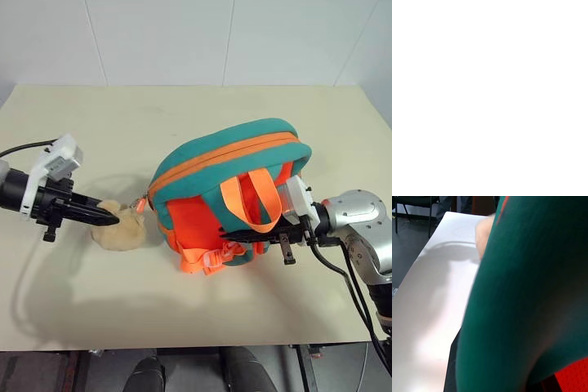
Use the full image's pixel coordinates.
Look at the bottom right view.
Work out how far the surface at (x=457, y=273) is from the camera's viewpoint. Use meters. 0.35 meters
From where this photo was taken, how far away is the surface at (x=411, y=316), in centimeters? 26 centimeters
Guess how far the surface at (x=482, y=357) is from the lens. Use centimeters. 6 centimeters
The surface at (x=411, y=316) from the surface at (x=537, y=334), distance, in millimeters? 245 millimeters
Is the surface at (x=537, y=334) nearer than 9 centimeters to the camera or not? Yes
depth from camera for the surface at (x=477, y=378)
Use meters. 0.06 meters
